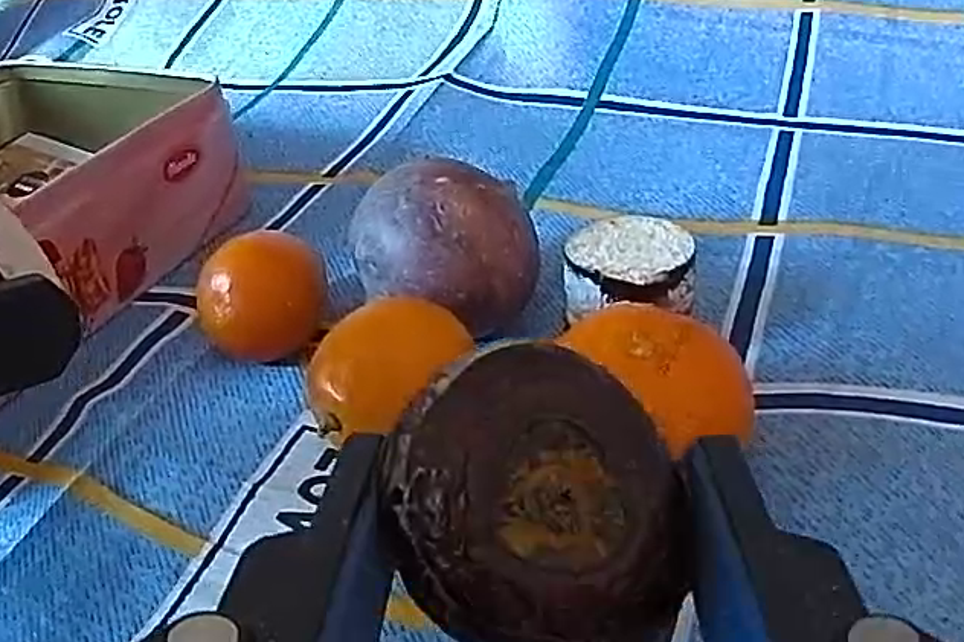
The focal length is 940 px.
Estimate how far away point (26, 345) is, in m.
0.139
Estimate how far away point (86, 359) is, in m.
0.246
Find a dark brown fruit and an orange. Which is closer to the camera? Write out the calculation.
Dark brown fruit: pixel (525, 484), depth ≈ 10.2 cm
Orange: pixel (670, 360), depth ≈ 18.1 cm
Comparison: 10.2 < 18.1
Answer: dark brown fruit
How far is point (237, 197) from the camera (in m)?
0.314
